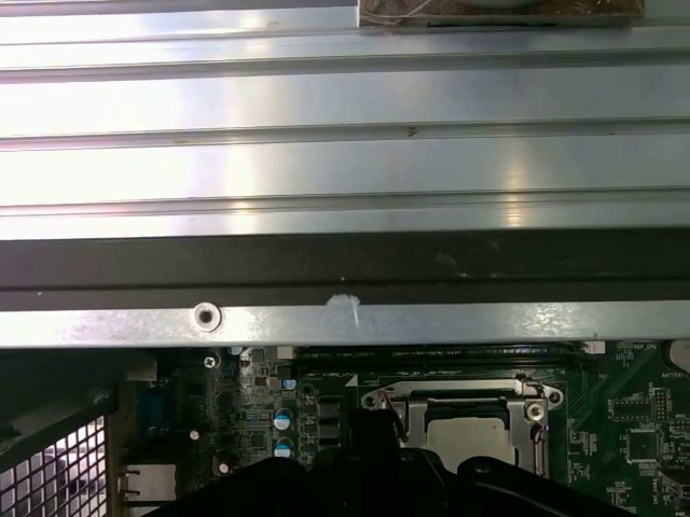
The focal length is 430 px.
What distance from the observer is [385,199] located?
0.833 ft

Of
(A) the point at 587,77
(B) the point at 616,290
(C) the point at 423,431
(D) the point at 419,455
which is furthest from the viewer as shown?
(A) the point at 587,77

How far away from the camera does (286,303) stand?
0.233 ft

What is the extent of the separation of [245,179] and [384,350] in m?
0.127

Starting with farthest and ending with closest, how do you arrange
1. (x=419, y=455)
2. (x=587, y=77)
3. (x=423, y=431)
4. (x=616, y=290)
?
(x=587, y=77), (x=423, y=431), (x=419, y=455), (x=616, y=290)

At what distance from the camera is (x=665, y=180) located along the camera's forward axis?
9.82 inches

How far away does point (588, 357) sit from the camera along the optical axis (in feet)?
0.678

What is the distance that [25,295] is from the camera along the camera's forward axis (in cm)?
7.2

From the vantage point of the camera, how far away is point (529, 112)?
0.807ft

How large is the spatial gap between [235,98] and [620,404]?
26.7 cm

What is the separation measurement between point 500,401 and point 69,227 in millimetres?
260

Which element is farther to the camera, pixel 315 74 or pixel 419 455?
pixel 315 74

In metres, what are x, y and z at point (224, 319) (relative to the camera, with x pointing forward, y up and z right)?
(0.071, -0.009, -0.020)

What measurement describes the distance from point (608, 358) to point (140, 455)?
235 millimetres

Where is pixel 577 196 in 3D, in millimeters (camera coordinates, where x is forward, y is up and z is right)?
(252, 40, 139)

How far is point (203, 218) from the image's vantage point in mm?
255

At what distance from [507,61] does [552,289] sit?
22.1cm

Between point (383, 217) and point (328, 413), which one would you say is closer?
point (328, 413)

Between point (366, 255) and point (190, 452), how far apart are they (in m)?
0.188

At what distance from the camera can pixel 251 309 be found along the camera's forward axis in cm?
7.1

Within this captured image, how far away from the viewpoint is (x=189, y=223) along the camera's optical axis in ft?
0.838

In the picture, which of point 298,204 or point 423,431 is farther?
point 298,204

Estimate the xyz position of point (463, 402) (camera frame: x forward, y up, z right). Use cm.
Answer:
(21.4, -7.0, 6.1)
